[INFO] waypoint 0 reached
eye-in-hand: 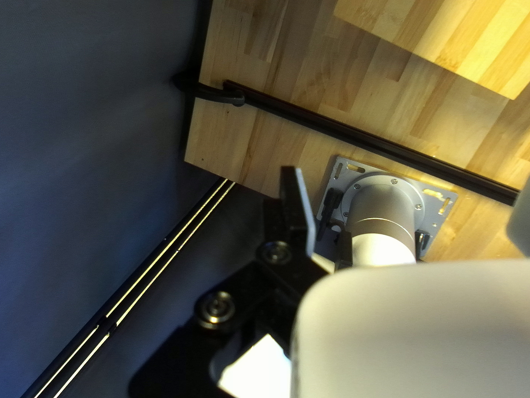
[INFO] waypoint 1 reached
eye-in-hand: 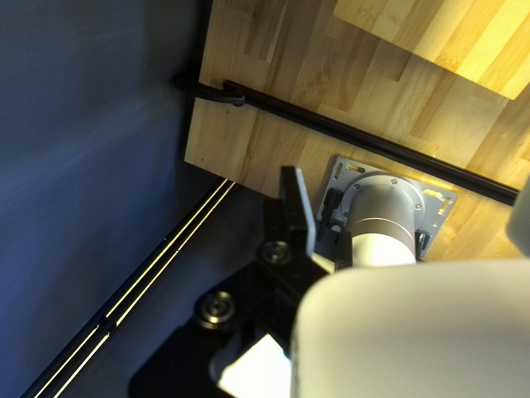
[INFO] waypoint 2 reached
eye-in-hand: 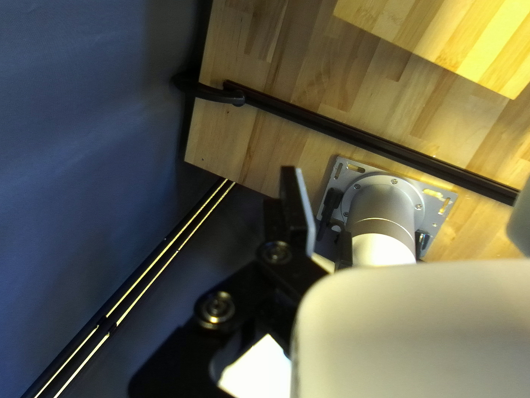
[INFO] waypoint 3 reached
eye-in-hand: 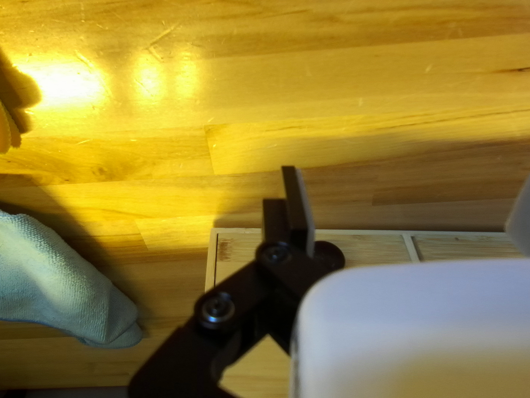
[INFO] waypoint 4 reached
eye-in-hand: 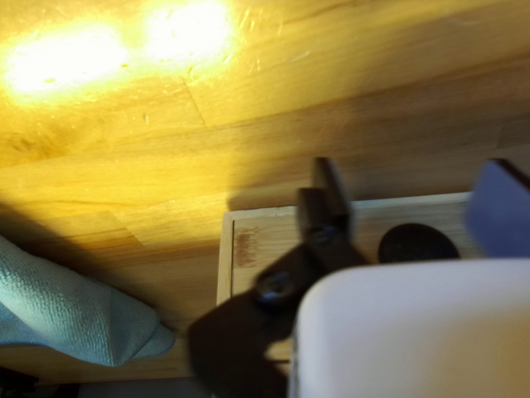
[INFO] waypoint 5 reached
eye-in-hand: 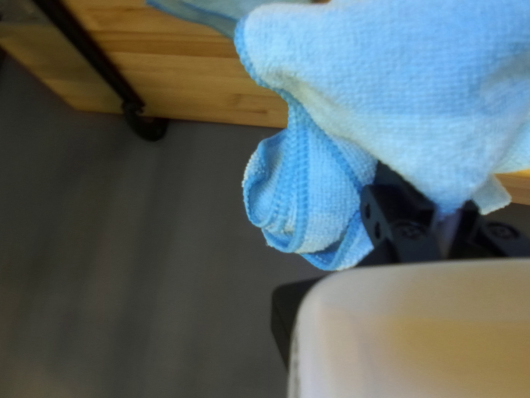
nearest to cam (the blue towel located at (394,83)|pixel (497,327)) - pixel (497,327)
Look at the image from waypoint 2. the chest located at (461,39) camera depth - 36cm
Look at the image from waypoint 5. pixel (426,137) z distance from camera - 12cm
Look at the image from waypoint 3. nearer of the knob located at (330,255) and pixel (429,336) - pixel (429,336)
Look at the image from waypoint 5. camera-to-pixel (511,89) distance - 11cm
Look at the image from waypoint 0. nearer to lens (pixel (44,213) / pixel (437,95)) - pixel (44,213)
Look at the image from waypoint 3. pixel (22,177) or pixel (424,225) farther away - pixel (424,225)
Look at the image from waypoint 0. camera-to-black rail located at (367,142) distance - 58cm
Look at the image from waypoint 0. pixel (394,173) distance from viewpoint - 60cm
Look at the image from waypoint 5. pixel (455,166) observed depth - 12cm
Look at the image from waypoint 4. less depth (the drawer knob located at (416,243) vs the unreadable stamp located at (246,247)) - the drawer knob
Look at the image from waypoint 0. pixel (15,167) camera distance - 36cm
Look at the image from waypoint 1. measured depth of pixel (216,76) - 61cm
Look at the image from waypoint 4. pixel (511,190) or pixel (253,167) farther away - pixel (253,167)
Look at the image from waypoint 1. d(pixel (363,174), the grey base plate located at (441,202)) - 12cm
